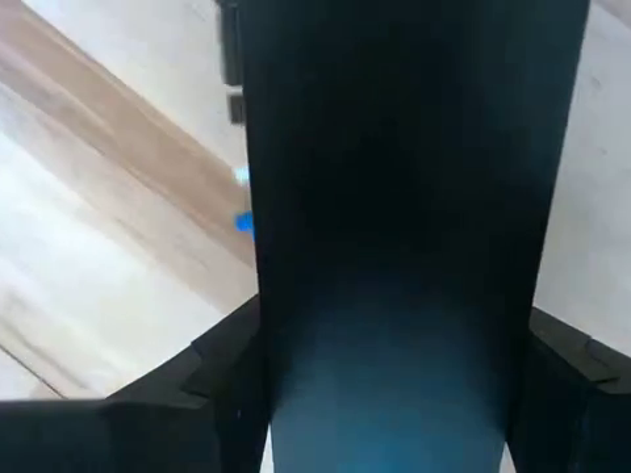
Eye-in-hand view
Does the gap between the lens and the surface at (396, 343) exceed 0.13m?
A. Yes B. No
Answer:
B. No
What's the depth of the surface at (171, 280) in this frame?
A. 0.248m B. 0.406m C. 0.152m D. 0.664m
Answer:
C. 0.152m
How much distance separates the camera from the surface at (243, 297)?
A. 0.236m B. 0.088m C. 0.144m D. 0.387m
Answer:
C. 0.144m
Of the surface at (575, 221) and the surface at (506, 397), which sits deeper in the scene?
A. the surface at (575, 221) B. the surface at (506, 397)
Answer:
A. the surface at (575, 221)
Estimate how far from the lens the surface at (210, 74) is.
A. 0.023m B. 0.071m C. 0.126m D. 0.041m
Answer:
C. 0.126m
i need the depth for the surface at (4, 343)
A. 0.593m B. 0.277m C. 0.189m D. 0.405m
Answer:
C. 0.189m
